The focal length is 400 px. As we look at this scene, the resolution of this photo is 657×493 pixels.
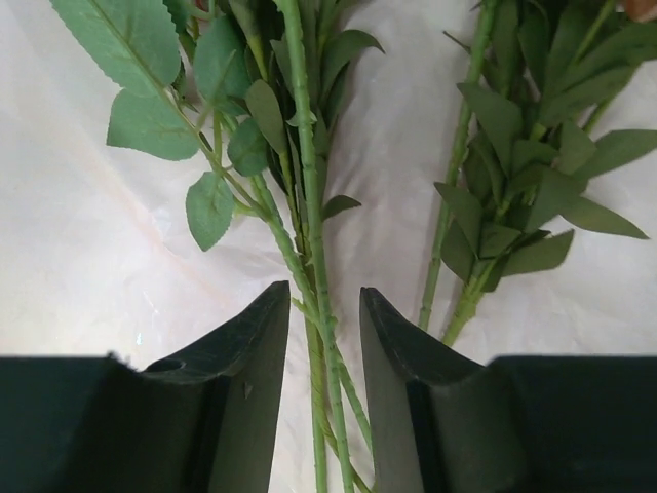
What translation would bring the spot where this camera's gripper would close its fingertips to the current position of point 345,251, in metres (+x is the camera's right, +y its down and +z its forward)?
(0.010, -0.016, 0.031)

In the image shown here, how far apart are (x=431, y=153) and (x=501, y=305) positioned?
2.84 inches

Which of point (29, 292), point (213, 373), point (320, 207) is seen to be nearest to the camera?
point (213, 373)

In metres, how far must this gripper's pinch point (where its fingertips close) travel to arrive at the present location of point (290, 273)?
0.044

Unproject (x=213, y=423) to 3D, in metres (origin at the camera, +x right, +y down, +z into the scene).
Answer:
(-0.016, 0.024, 0.055)

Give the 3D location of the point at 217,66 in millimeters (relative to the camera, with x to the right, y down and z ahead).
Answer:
(-39, -62, 139)

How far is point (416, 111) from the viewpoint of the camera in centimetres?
16.0

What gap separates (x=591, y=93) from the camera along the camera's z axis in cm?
11.3

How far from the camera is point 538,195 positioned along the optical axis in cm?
12.0

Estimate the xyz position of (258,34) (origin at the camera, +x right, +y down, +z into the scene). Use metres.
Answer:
(-0.025, -0.073, 0.138)

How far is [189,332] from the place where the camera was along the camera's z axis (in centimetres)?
20.7

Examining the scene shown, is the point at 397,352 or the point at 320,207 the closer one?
the point at 397,352

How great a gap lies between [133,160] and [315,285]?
105 mm

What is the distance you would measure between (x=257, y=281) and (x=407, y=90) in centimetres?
10.8

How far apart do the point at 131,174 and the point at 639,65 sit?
0.643 feet

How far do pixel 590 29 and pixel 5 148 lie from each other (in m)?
0.251

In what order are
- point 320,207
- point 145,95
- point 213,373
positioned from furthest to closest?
point 320,207 > point 145,95 > point 213,373

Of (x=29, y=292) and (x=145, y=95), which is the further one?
(x=29, y=292)

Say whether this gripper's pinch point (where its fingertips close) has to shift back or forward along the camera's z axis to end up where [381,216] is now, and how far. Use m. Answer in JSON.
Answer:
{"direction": "forward", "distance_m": 0.024}

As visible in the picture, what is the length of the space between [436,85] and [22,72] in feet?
0.622

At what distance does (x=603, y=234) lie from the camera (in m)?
0.159

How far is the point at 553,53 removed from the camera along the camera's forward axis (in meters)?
0.122

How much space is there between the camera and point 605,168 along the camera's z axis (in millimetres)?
132

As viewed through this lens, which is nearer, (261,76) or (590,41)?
(590,41)

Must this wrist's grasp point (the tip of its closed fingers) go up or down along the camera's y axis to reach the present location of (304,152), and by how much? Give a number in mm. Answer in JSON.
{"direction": "up", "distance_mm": 51}

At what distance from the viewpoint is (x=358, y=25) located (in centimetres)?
15.5

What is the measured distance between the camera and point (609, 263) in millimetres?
161
